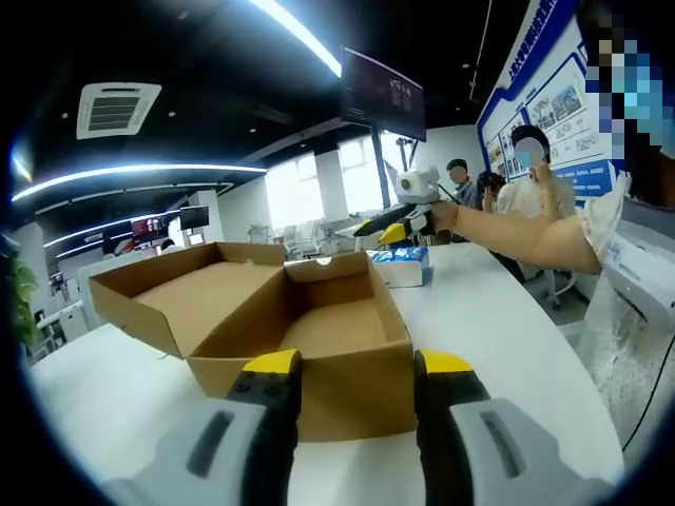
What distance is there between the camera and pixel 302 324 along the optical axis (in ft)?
1.077

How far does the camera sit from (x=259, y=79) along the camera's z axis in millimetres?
1808

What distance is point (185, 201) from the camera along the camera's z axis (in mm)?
4733

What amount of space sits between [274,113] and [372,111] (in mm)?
2879

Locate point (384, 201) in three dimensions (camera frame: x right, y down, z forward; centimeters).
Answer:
(13.6, -23.2, 93.0)

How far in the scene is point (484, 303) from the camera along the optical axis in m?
0.294

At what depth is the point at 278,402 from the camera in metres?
0.066

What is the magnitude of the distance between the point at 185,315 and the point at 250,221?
5630mm

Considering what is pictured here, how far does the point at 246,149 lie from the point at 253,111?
1.429 metres

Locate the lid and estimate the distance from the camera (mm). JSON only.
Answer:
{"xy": [200, 285], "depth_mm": 240}

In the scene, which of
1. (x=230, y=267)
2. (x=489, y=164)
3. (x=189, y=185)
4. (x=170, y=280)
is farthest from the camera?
(x=189, y=185)

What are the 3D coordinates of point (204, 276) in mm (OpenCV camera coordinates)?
(-220, 31, 274)

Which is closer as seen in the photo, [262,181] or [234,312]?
[234,312]

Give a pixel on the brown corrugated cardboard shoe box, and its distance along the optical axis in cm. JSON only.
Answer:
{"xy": [316, 348], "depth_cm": 24.9}

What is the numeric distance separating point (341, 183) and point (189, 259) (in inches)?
172.79

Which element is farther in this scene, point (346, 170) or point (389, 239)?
point (346, 170)

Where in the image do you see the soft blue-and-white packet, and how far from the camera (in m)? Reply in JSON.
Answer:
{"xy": [403, 264], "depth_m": 0.423}

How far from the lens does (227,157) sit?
3718 mm

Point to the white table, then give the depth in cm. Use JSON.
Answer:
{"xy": [496, 327], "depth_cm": 22.7}

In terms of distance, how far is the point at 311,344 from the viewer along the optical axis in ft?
0.860

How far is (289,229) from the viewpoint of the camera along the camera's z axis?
4.292 m
